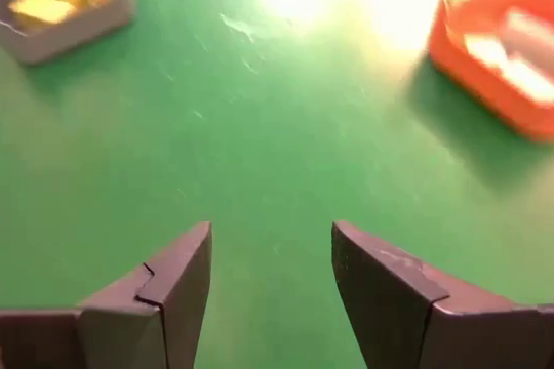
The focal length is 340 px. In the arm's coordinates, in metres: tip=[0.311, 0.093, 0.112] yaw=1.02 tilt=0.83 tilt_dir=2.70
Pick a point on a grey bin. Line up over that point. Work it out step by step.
Grey bin: at (34, 46)
Spot straight below the gripper: (285, 296)
Offset right in the image ≈ -0.229 m
Offset up in the image ≈ 0.226 m
Image right, in the arm's axes = (cos(yaw), sin(yaw)) = (cos(1.02), sin(1.02)) = (0.523, 0.852)
Image up, in the arm's axes = (-sin(yaw), cos(yaw)) = (-0.852, 0.523)
Move = offset right * image right + offset up * image up = -0.229 * (0.523, 0.852) + 0.226 * (-0.852, 0.523) = (-0.312, -0.077) m
New position = tip + move = (0.311, 0.093) + (-0.312, -0.077) = (-0.001, 0.016) m
Length of the move = sqrt((-0.312)^2 + (-0.077)^2) = 0.321 m
Lined up before the move (within 0.02 m)? 0.321 >= 0.02, so no
